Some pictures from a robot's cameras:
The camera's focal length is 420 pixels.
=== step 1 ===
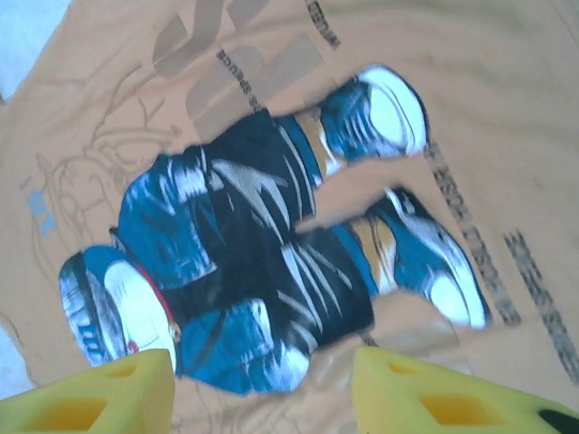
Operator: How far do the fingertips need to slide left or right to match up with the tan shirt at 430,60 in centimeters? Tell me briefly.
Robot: Estimate: 8.1 centimeters to the right.
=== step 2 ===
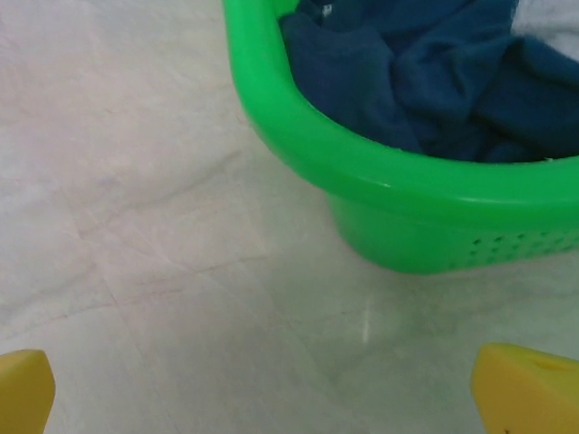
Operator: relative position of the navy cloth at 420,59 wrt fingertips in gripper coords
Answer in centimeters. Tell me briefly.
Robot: 7.2 centimeters to the right, 5.1 centimeters up and 13.0 centimeters forward.
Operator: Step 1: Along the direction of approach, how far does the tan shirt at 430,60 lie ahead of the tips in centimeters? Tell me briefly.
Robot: 14.1 centimeters along the approach axis.
